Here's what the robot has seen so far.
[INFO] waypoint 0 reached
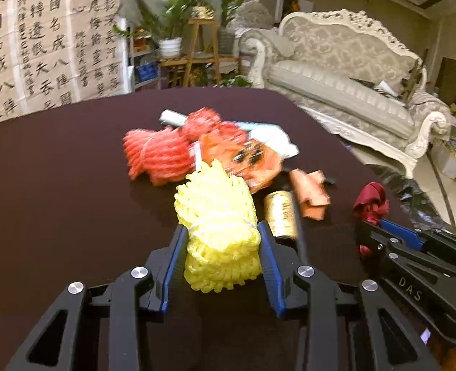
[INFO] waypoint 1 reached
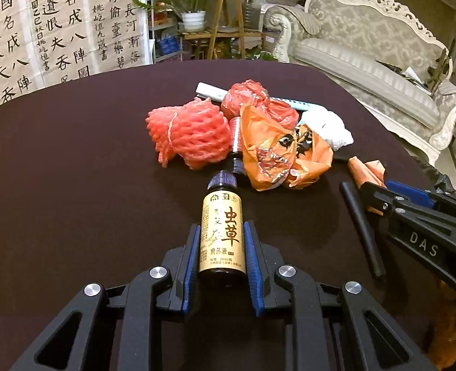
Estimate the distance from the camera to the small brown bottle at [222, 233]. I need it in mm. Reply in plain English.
The small brown bottle at [222, 233] sits about 108 millimeters away.
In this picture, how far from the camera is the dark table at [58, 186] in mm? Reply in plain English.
I'd say 155 millimeters.
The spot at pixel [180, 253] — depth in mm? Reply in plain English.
Around 94 millimeters.
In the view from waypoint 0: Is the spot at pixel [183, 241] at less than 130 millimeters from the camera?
yep
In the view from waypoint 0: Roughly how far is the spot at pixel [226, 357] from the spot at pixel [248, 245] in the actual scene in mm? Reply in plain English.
Somewhere around 79 millimeters.
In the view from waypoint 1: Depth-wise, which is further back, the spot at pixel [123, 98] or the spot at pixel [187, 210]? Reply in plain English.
The spot at pixel [123, 98] is more distant.
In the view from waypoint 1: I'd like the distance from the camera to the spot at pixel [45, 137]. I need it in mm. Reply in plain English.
It's 198 millimeters away.
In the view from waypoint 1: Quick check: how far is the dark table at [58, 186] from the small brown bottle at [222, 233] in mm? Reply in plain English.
They're about 159 millimeters apart.
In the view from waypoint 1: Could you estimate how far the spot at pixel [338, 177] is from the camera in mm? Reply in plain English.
Approximately 187 millimeters.
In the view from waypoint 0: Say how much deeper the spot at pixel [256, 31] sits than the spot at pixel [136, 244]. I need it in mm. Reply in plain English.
Looks like 1303 millimeters.
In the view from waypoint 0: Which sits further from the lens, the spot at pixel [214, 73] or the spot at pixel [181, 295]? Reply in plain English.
The spot at pixel [214, 73] is further away.
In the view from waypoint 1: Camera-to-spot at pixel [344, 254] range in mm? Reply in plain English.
Roughly 138 millimeters.
